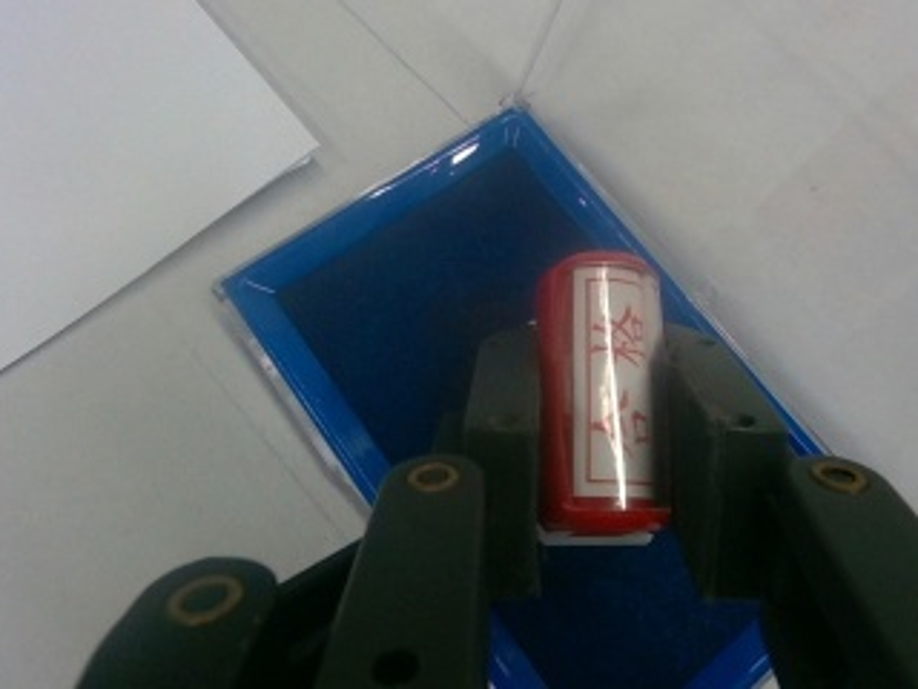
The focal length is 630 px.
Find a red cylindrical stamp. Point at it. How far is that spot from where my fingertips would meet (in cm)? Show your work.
Where the fingertips would meet: at (590, 380), depth ≈ 11.2 cm
Red cylindrical stamp: at (598, 291), depth ≈ 9.3 cm
Forward = object depth − fingertip depth = 9.3 − 11.2 = -1.9 cm
Right of the fingertips ≈ 0.0 cm
Down from the fingertips ≈ -1.4 cm
Straight-line distance = √(forward² + right² + down²) = √((-1.9)² + 0.0² + (-1.4)²) = 2.4 cm
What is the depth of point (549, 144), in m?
0.15
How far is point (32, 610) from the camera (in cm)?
12.8
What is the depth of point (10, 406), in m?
0.14
